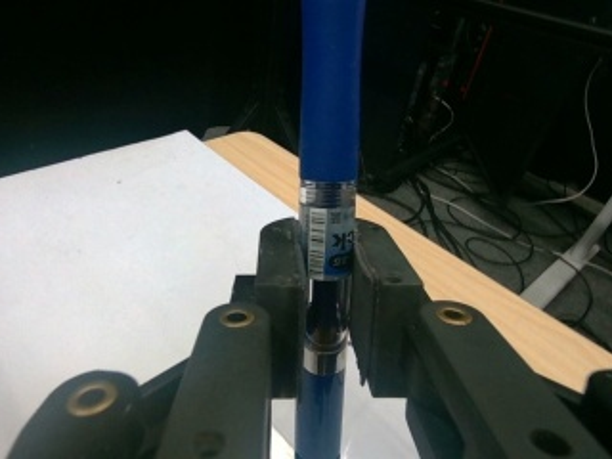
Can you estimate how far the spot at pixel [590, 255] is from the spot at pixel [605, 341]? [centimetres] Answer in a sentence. The vector from the spot at pixel [605, 341] to the spot at pixel [590, 255] has a length of 36.2 cm.
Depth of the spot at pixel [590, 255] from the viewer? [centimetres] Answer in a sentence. The depth of the spot at pixel [590, 255] is 145.3 cm.
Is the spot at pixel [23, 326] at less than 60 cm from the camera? Yes
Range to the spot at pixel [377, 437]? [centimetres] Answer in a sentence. The range from the camera to the spot at pixel [377, 437] is 22.4 cm.
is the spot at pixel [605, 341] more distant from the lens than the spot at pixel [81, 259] Yes
